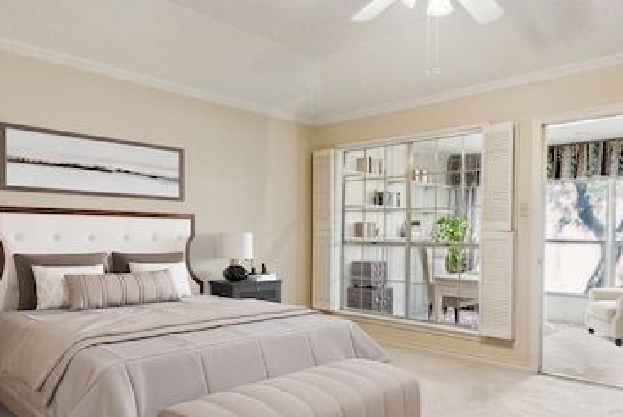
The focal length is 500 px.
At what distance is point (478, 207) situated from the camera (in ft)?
17.0

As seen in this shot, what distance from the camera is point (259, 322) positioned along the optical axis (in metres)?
3.18

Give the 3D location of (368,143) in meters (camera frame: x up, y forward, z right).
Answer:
(0.74, 5.70, 0.67)

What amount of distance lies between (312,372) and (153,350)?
80 cm

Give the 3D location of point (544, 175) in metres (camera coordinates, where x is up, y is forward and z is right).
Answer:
(0.29, 4.20, 2.05)

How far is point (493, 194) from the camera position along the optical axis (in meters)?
4.49

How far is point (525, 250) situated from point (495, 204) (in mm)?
508

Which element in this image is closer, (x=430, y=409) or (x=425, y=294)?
(x=430, y=409)

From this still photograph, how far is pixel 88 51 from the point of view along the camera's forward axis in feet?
14.3

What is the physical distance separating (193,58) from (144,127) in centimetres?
81

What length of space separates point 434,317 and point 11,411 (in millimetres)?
3817

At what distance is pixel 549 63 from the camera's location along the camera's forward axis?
4090 millimetres

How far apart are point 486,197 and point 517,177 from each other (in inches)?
13.4

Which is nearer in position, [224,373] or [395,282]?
[224,373]

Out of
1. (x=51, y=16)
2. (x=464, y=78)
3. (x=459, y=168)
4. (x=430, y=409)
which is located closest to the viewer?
(x=430, y=409)

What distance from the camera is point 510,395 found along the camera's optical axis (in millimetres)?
3531

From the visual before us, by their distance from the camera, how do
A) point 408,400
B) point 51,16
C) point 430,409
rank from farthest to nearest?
point 51,16 > point 430,409 > point 408,400

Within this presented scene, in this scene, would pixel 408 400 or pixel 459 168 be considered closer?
pixel 408 400

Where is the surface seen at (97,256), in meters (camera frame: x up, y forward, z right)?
(-0.39, 4.18, -1.69)

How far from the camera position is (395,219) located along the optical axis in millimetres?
5849

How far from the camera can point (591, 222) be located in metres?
6.97

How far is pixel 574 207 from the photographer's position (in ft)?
23.6

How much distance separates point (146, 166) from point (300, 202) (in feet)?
6.52
